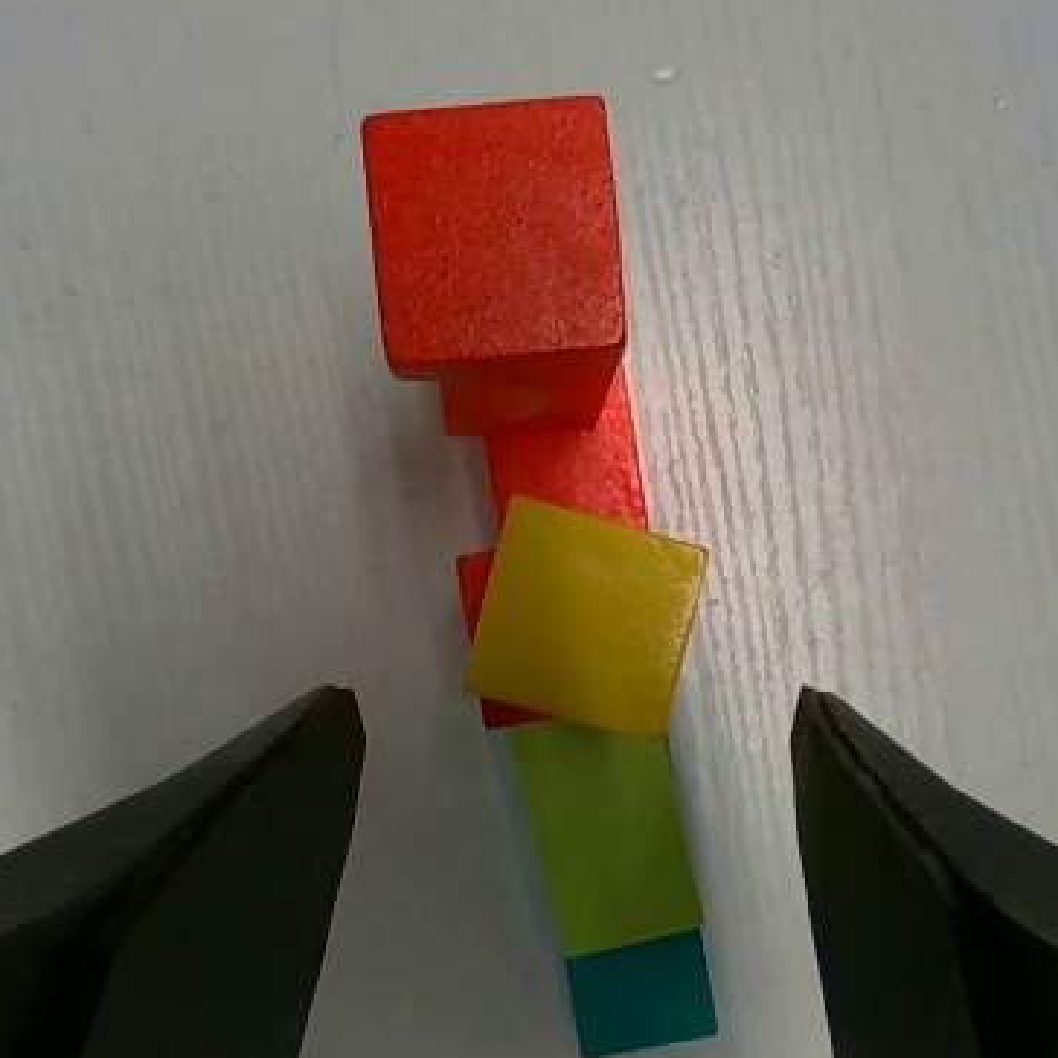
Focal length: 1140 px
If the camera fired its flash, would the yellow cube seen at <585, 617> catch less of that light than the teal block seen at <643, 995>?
No
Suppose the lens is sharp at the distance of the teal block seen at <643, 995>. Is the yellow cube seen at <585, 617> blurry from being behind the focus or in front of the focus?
In front of the focus
